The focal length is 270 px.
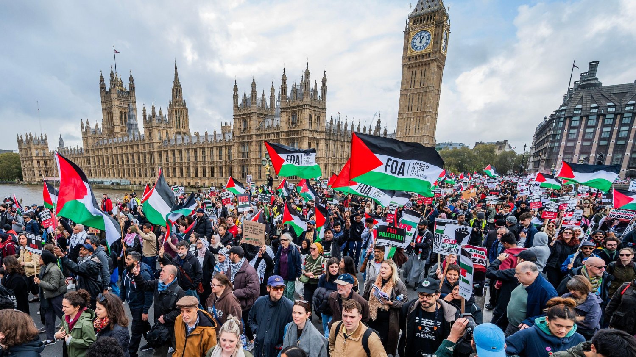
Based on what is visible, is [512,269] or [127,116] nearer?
[512,269]

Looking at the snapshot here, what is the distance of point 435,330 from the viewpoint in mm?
3074

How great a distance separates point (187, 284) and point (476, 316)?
14.9 ft

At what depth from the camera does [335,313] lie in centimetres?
368

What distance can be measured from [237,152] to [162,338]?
4040 centimetres

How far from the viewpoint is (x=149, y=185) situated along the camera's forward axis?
8.27 meters

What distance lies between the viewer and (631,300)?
127 inches

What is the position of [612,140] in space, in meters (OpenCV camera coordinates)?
(54.12, -7.01, 49.97)

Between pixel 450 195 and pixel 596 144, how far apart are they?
2211 inches

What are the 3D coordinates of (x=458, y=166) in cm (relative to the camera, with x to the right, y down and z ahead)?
(3635, -307, 7031)

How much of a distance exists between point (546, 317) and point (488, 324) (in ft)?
3.07

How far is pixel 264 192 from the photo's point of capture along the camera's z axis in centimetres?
1627

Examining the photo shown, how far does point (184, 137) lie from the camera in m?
50.3

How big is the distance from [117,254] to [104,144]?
73.5 metres

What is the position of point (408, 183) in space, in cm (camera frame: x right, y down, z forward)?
(194, 11, 584)

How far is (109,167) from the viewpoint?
209 feet

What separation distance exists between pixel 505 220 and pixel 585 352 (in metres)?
6.42

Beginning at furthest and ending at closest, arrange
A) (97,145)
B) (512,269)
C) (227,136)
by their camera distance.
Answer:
(97,145), (227,136), (512,269)

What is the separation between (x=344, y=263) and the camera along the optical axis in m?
4.53

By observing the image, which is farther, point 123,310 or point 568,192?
point 568,192

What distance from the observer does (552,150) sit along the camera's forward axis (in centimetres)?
5759

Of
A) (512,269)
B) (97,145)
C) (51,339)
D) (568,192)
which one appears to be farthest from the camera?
(97,145)

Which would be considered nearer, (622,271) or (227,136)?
(622,271)
